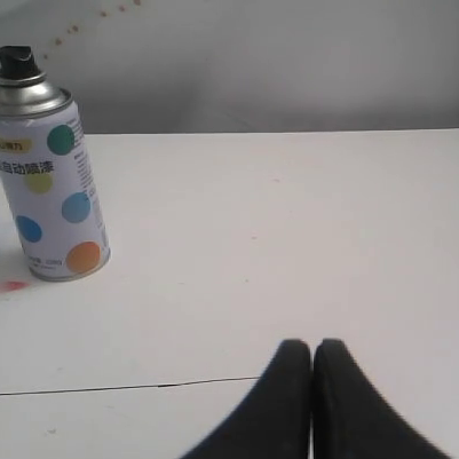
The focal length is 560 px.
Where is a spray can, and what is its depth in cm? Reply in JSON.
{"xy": [31, 120], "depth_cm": 36.8}
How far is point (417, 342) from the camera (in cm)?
39.0
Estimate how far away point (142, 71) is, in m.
0.730
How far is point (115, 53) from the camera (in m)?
0.716
